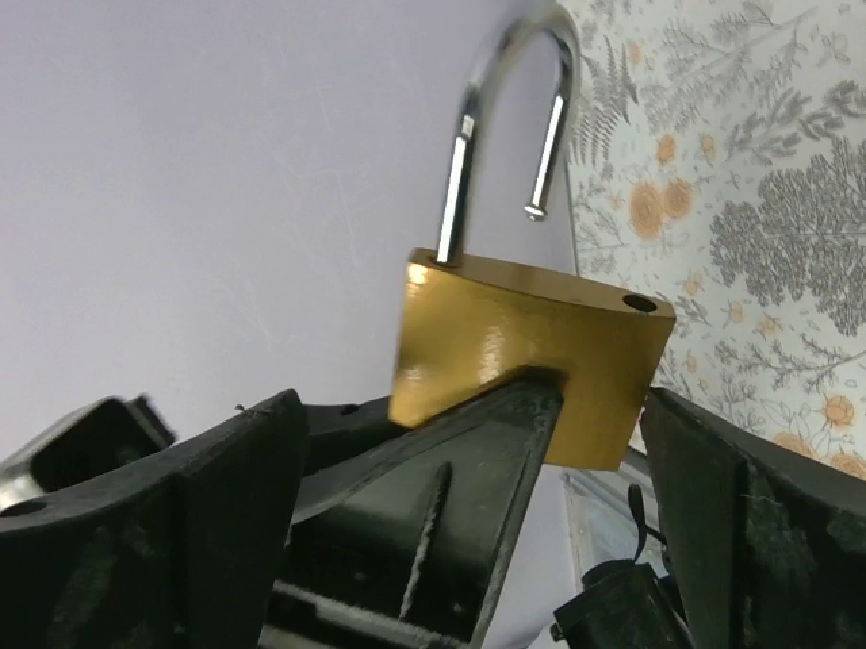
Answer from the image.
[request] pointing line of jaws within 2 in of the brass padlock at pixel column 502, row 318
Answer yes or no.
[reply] Yes
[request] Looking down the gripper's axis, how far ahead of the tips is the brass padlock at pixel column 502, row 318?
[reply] Around 1.1 cm
